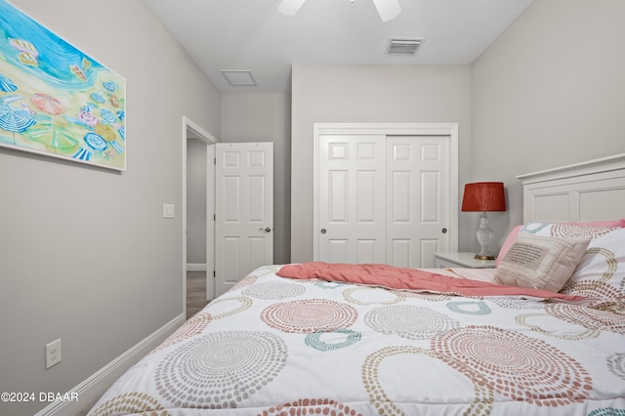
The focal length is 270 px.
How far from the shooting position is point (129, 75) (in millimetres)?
2045

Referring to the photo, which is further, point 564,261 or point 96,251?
point 96,251

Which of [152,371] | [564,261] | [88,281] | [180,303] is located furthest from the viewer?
[180,303]

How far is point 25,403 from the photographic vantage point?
1.30 m

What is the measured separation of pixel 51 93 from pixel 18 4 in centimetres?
38

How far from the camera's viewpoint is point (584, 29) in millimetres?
1800

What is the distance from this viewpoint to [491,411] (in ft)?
1.94

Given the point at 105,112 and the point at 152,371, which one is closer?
the point at 152,371

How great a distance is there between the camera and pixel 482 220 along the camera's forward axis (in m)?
2.67

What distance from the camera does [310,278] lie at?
162cm

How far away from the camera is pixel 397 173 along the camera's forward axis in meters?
3.26

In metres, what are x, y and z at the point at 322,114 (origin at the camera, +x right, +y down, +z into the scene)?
(0.12, -1.10, 3.22)

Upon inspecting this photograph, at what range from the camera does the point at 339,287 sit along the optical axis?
1.45m

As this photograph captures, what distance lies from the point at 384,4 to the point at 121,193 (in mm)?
2253

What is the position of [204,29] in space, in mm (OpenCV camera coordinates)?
(-1010, -1668, 2562)

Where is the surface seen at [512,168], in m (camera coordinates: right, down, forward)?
(1.84, -0.36, 2.52)

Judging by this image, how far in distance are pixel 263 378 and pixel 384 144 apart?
9.77 ft

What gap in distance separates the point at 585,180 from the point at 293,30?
2.54 meters

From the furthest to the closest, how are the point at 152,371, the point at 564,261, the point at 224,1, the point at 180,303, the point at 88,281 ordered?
the point at 180,303, the point at 224,1, the point at 88,281, the point at 564,261, the point at 152,371

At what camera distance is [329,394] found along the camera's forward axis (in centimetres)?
62

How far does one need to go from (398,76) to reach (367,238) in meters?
1.94

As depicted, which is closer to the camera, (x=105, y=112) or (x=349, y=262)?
(x=105, y=112)

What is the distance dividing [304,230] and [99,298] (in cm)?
198
